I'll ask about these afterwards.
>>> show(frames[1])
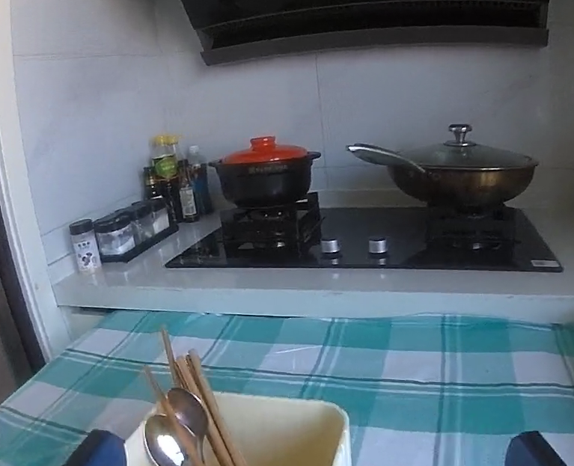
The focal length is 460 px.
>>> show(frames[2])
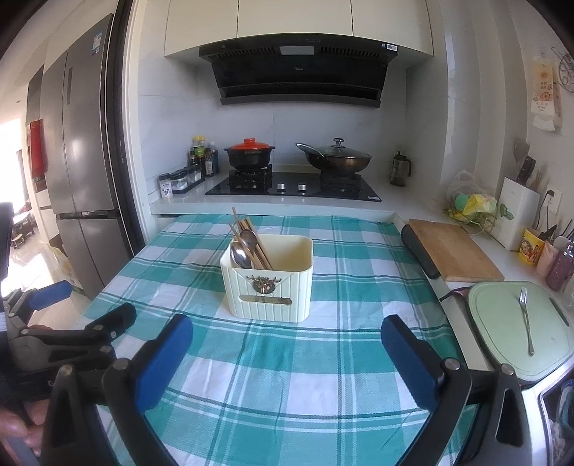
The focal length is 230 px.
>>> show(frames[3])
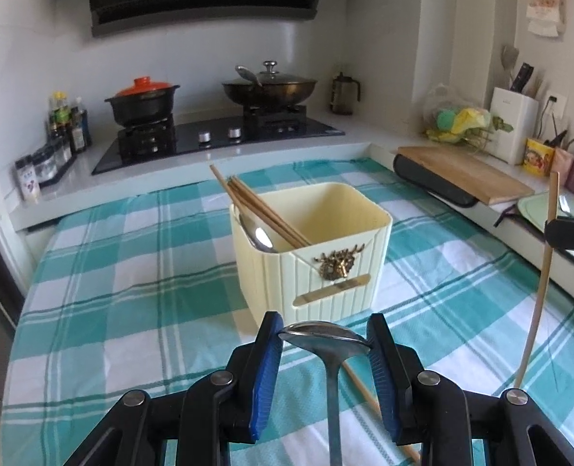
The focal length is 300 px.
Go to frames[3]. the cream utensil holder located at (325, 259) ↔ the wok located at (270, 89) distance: 70 centimetres
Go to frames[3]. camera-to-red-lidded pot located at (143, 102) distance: 75 centimetres
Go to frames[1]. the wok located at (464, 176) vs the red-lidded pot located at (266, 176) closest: the wok
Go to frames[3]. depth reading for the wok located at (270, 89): 82 centimetres
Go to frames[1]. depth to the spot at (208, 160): 135 centimetres
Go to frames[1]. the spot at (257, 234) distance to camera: 99 centimetres
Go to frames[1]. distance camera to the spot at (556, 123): 102 centimetres
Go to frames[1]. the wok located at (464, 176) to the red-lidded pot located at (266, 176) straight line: 40 centimetres
